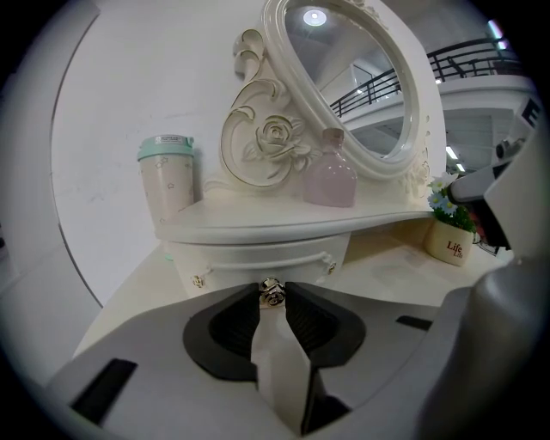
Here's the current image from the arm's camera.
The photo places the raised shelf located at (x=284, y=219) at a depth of 105 mm.
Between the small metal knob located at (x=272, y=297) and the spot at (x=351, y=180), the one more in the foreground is the small metal knob located at (x=272, y=297).
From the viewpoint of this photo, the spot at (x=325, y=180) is 153 mm away.
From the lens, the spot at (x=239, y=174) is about 190 mm away.
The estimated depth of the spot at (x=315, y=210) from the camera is 134 mm.
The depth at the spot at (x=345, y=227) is 109 mm.
